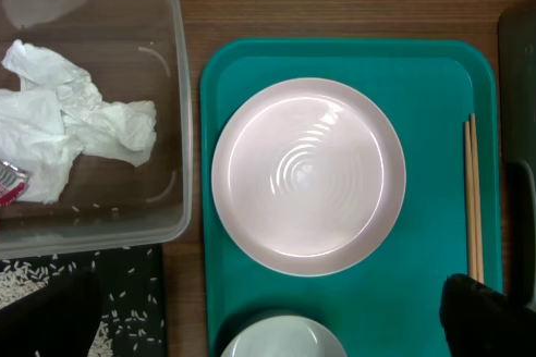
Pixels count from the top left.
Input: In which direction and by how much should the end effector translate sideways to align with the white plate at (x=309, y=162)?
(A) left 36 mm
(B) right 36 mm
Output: B
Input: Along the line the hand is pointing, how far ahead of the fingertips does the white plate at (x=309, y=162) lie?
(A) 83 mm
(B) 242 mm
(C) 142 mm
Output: B
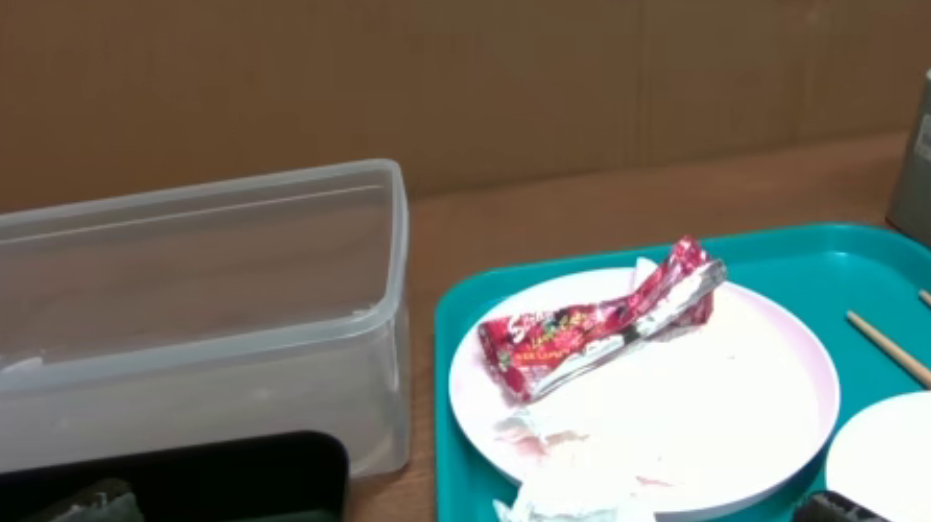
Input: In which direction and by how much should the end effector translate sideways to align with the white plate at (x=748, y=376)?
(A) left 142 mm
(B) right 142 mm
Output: B
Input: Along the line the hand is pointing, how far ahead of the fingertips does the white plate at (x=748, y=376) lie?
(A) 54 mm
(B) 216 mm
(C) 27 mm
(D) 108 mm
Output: B
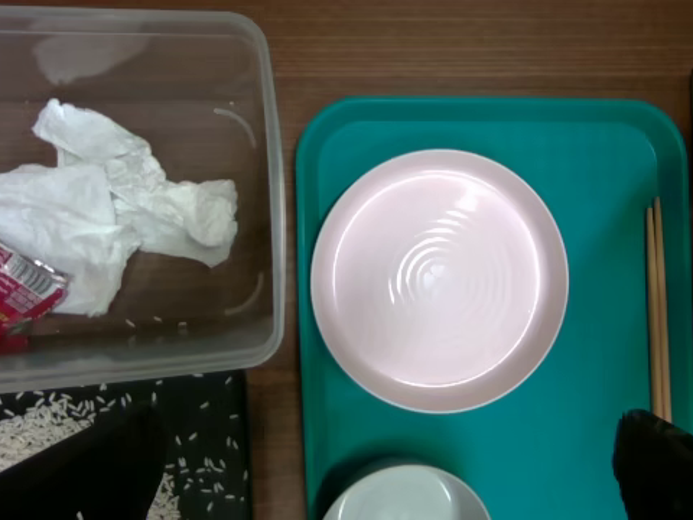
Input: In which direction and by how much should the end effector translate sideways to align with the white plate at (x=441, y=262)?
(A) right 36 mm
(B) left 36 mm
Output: A
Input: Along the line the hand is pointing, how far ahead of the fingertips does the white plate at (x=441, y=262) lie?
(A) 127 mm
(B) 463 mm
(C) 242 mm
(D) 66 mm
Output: C
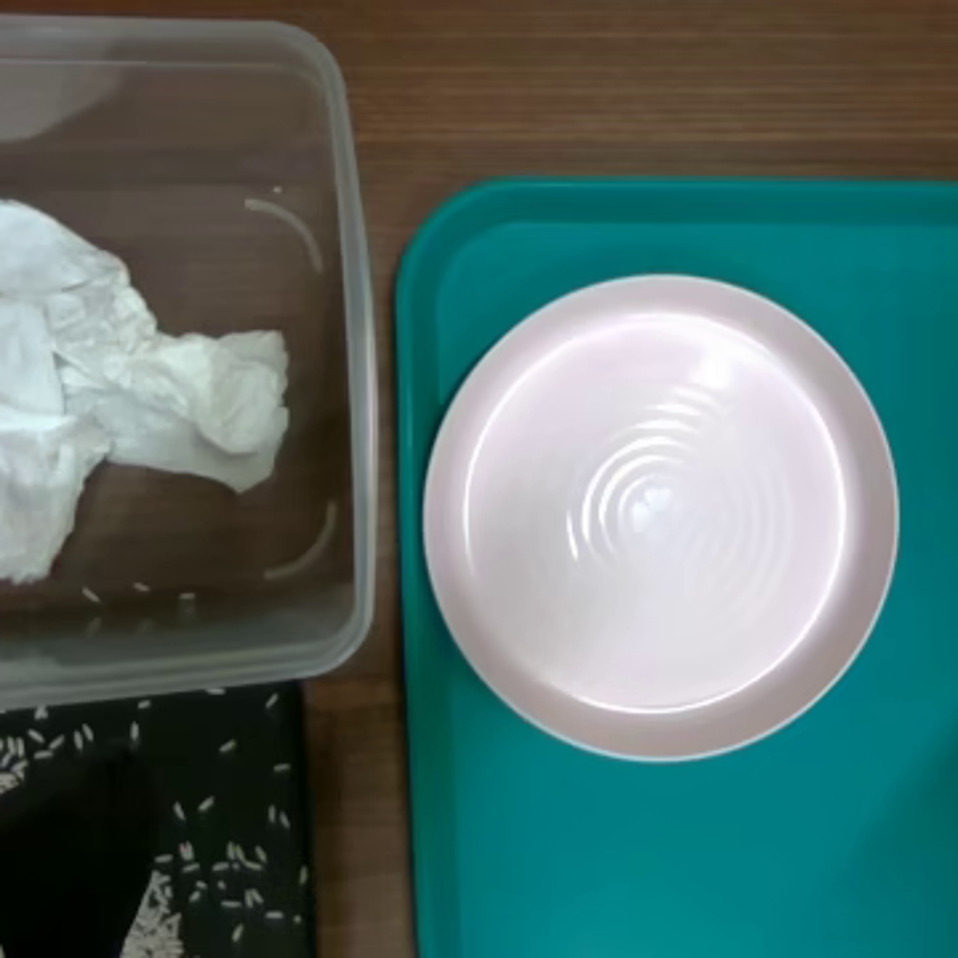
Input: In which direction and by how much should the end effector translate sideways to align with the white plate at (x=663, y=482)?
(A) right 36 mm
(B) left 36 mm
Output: A
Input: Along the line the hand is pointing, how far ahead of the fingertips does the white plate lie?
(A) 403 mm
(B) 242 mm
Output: B
